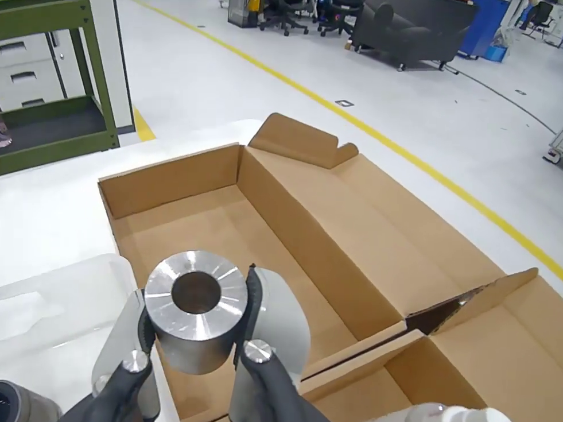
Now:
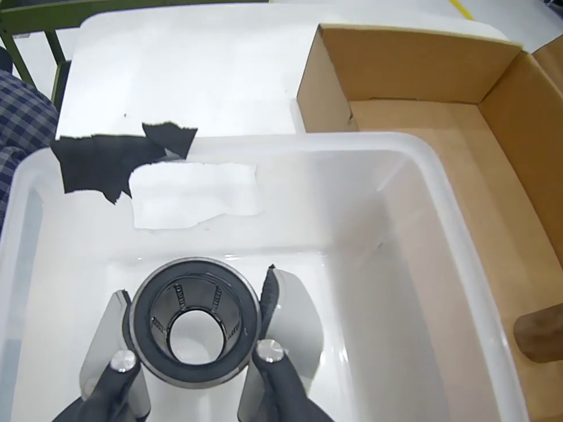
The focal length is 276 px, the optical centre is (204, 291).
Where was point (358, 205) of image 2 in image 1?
[119, 289]
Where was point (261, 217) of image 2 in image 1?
[67, 312]
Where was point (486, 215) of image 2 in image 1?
[242, 257]
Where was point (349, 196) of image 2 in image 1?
[109, 286]
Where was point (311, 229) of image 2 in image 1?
[111, 307]
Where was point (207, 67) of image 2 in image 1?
[50, 212]
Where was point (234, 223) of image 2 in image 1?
[52, 320]
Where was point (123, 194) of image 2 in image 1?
out of view
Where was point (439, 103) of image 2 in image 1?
[208, 193]
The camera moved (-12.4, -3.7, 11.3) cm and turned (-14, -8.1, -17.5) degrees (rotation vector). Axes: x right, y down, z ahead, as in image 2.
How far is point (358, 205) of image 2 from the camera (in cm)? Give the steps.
Same point in image 1: (119, 289)
Lens distortion: too large to triangulate
Depth by eye ≈ 16.0 cm
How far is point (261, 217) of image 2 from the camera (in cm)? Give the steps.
Same point in image 1: (67, 312)
Lens distortion: small
With the camera's turn undone = (67, 312) rotated by (14, 8.1, 17.5) degrees = (119, 210)
Shift in x = 119 - 261 = -142 px
Pixels from centre = 119 - 204 = -85 px
Depth = (focal length * move right - pixels from centre * move ahead) / shift = (276 * (-12.4) - (-85) * 11.3) / (-142) = (-3422.4 - (-960.5)) / (-142) = -2461.9 / (-142) = 17.3 cm
